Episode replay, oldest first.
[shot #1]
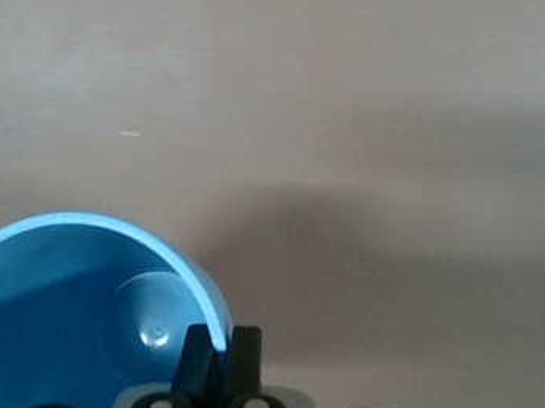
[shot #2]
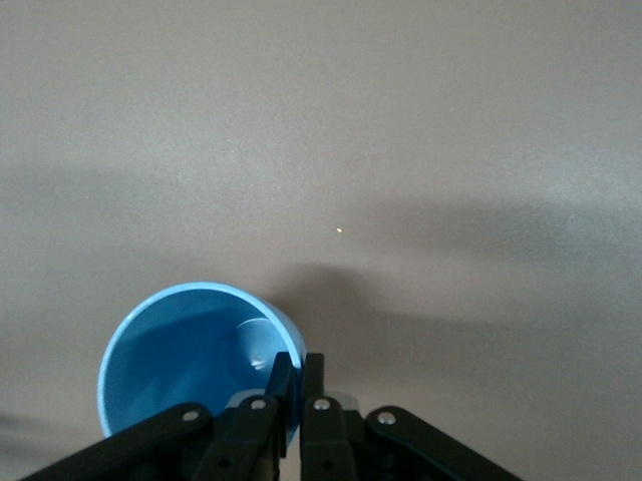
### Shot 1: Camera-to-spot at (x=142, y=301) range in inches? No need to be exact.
9 inches

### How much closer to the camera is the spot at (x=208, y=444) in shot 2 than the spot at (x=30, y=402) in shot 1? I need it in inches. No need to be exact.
3 inches

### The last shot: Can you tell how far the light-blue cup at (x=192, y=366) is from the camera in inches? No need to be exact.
8 inches

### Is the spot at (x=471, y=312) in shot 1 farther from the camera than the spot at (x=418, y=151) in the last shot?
yes

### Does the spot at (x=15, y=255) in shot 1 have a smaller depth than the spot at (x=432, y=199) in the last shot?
yes

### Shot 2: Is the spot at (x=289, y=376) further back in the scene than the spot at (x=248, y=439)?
yes

